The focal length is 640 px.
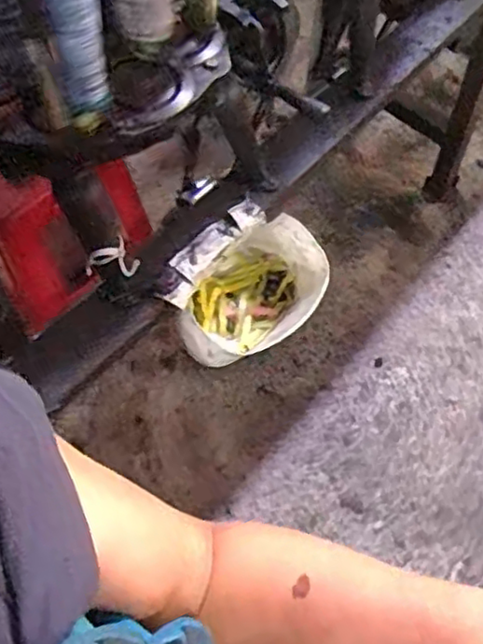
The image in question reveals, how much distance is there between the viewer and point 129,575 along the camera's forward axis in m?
0.282

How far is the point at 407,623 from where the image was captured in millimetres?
308

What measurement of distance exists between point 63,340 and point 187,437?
64.2 centimetres

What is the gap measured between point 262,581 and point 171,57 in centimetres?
50.3

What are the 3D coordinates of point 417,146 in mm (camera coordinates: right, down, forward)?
(462, -462, 1637)

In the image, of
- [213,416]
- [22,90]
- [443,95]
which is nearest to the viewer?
[22,90]

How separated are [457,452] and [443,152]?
720 mm

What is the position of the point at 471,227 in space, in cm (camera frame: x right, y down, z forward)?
(56.9, -23.5, 155.0)

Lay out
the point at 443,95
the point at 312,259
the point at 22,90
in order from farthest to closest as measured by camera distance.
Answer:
1. the point at 443,95
2. the point at 312,259
3. the point at 22,90

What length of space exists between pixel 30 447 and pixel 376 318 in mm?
1273

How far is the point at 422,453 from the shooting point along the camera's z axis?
4.299 feet

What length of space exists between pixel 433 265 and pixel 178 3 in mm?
1014

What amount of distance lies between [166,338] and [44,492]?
110.4 centimetres

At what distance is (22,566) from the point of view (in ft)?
0.727

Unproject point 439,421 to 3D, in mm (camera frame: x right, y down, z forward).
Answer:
(417, 207, 1345)

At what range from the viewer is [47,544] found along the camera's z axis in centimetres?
23.2

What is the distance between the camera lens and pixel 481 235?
1.537 meters

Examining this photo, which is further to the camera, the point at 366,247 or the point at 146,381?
the point at 366,247

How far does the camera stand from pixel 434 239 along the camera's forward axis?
62.04 inches

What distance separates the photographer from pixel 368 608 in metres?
0.319

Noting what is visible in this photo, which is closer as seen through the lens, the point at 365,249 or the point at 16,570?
the point at 16,570

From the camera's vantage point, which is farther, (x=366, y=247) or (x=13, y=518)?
(x=366, y=247)

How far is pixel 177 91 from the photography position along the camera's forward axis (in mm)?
617
